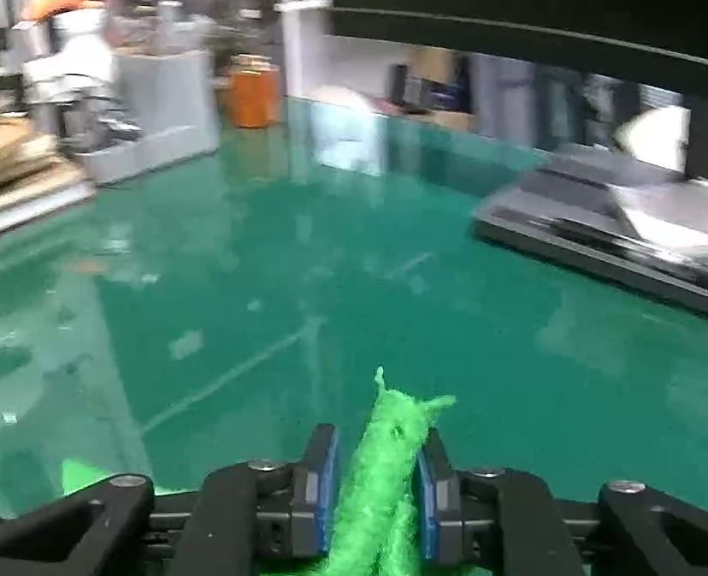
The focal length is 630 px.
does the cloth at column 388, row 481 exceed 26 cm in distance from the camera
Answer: No
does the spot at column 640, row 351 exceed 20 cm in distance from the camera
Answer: Yes
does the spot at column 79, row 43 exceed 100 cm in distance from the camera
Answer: No
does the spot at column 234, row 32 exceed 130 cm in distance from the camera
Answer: No
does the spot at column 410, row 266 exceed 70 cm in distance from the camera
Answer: No
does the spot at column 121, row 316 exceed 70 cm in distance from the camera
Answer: No
